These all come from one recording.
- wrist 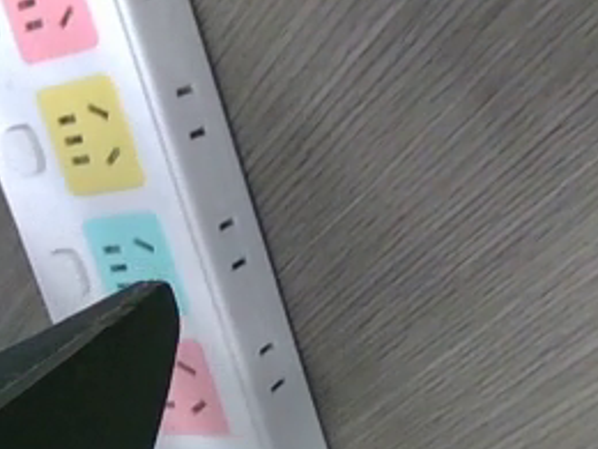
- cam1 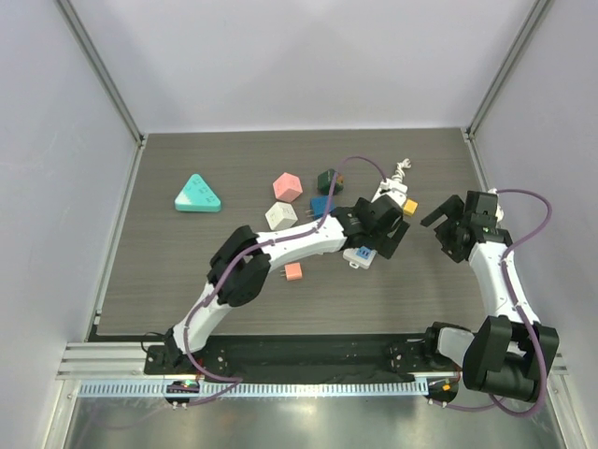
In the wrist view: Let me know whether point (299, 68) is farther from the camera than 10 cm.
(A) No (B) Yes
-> B
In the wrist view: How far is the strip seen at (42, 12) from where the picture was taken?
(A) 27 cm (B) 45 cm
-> A
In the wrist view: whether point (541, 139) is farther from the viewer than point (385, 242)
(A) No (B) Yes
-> A
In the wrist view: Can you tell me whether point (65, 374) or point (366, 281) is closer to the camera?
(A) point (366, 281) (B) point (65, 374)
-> B
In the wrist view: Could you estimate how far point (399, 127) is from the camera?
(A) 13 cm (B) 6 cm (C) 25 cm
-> C
